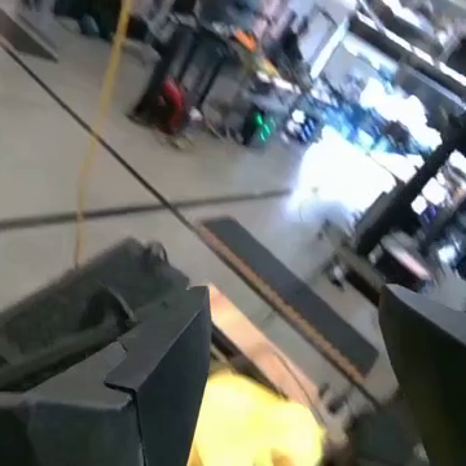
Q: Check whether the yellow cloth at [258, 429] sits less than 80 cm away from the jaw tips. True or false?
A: True.
